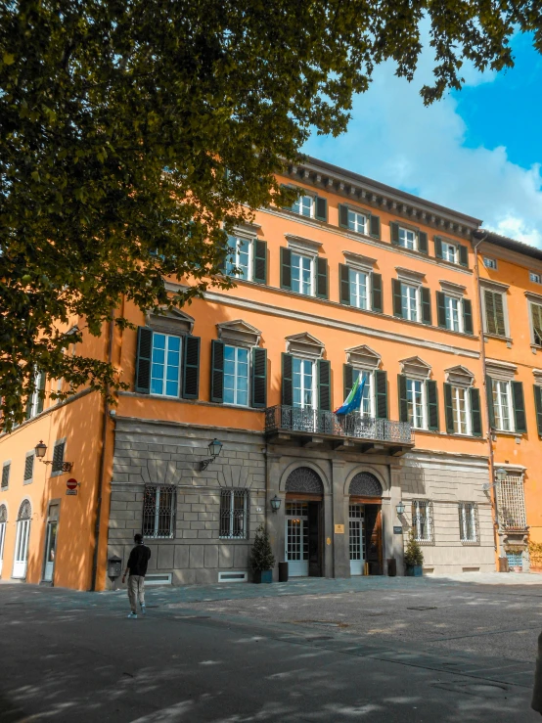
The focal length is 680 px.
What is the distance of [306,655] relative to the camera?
834cm

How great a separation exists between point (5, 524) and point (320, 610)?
17569 millimetres

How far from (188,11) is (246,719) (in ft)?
29.8

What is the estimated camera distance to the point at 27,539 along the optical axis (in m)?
24.2

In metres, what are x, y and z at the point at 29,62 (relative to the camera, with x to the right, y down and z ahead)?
(-2.77, -3.44, 7.82)

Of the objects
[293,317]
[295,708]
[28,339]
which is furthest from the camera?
[293,317]

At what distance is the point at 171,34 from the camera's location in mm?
9734

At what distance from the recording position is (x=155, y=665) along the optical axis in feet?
25.2

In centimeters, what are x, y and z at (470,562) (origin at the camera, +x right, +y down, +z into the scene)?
(753, 759, 2577)

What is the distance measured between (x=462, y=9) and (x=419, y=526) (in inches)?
750

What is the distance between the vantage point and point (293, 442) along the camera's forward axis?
73.3ft

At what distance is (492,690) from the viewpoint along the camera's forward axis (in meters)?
6.61

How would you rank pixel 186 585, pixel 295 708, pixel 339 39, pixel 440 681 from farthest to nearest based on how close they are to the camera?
pixel 186 585, pixel 339 39, pixel 440 681, pixel 295 708

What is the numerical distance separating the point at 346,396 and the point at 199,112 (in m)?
15.4

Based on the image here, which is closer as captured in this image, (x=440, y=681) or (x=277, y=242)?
(x=440, y=681)

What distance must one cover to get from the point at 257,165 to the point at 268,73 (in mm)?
2540

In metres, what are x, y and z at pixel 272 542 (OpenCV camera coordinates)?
(0.05, 5.61, 21.12)

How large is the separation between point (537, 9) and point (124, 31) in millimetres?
5439

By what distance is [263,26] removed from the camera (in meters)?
10.2

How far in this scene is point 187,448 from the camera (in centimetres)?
2028

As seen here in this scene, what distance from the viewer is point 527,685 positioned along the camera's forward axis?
22.4 ft

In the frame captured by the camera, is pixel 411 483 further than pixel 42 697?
Yes

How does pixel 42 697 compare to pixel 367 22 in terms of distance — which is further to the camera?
pixel 367 22
